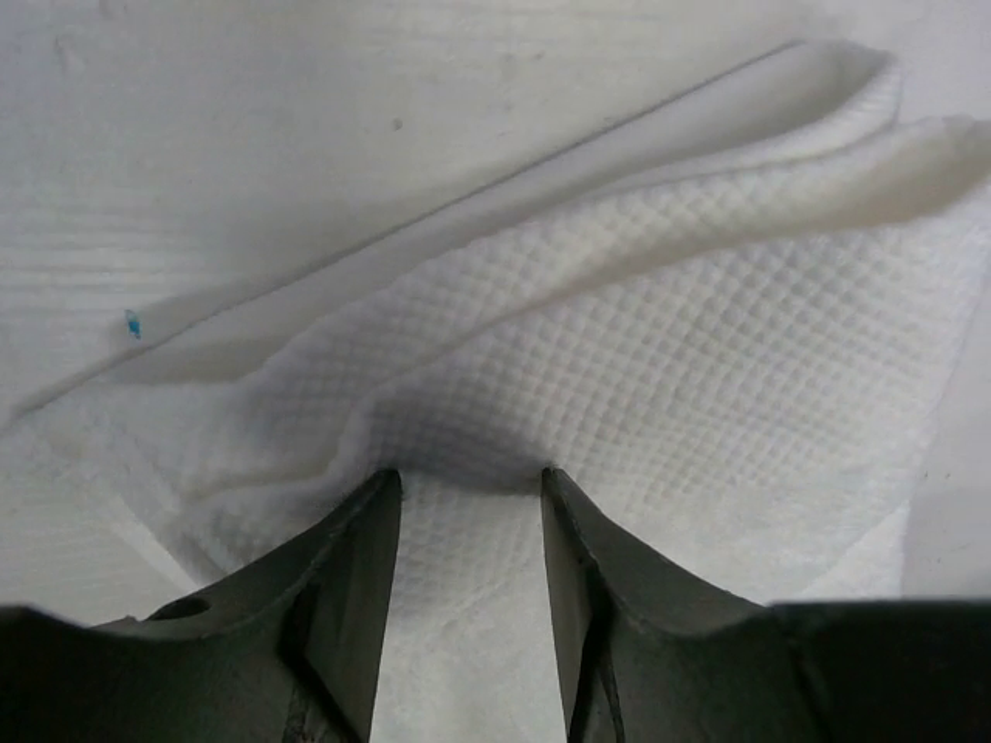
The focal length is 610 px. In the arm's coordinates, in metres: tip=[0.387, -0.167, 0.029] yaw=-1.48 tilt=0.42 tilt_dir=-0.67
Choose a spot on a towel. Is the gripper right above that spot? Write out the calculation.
Towel: at (714, 328)
Spot straight below the gripper: (470, 472)
Offset right in the image ≈ 0.060 m
Offset up in the image ≈ 0.034 m
Image right, in the arm's axes = (cos(yaw), sin(yaw)) = (cos(-1.48), sin(-1.48)) = (0.091, -0.996)
Image up, in the arm's axes = (-sin(yaw), cos(yaw)) = (0.996, 0.091)
Move = offset right × image right + offset up × image up = 0.060 × (0.091, -0.996) + 0.034 × (0.996, 0.091) = (0.039, -0.057) m
Goal = tip + move = (0.387, -0.167) + (0.039, -0.057) = (0.426, -0.224) m
Length of the move = √(0.039² + (-0.057)²) = 0.069 m
Lined up (within 0.02 m)? 0.069 ≥ 0.02, so no
